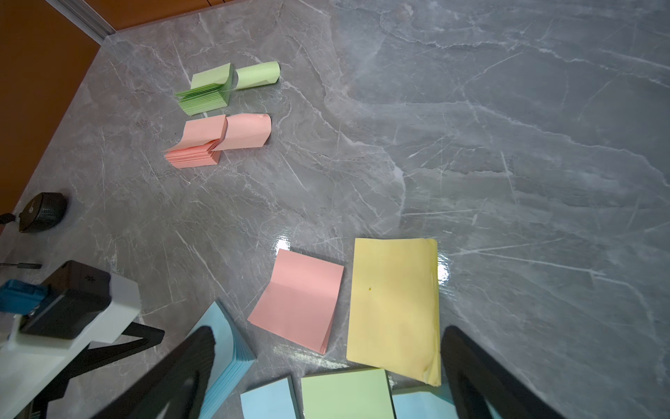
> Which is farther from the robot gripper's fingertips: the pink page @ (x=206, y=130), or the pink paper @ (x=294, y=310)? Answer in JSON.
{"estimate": "pink page"}
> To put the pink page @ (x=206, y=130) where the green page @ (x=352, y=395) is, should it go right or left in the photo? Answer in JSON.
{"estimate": "right"}
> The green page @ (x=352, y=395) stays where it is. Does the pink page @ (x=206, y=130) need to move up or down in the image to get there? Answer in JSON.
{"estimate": "down"}
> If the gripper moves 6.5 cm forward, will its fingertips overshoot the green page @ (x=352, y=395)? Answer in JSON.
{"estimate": true}
